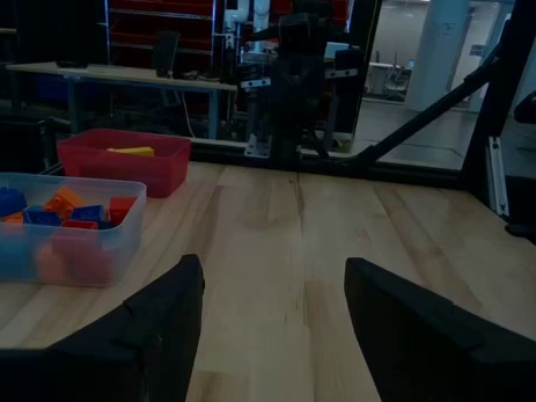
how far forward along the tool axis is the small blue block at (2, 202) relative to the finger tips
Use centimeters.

29.4

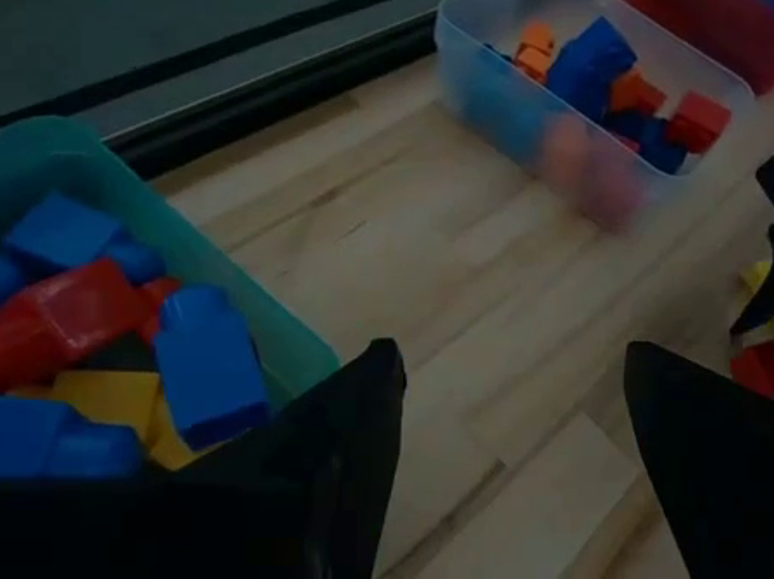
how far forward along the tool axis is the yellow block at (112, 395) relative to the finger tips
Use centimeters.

9.2

